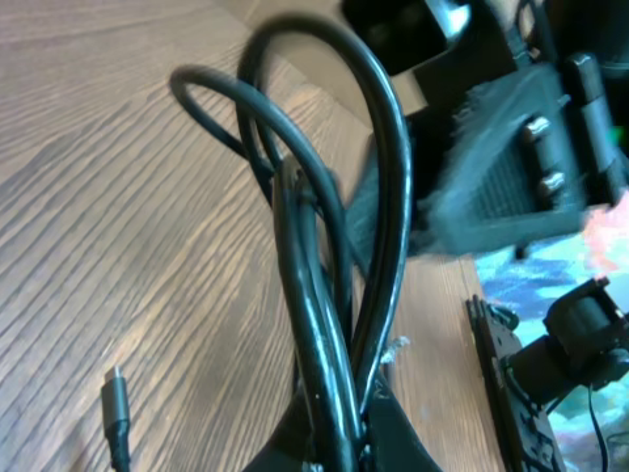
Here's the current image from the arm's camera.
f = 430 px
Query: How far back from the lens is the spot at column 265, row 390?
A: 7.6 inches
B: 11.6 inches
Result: B
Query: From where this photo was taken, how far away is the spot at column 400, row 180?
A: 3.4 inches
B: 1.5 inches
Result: A
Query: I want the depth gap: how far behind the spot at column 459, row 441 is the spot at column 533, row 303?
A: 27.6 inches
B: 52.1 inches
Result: A
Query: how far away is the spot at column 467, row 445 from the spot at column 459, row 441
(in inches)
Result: 0.5 inches.
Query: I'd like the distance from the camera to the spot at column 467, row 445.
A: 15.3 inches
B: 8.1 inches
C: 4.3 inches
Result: A
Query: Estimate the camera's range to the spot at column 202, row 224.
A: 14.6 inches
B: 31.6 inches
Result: A
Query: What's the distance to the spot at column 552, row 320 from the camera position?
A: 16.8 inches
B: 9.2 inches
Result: A
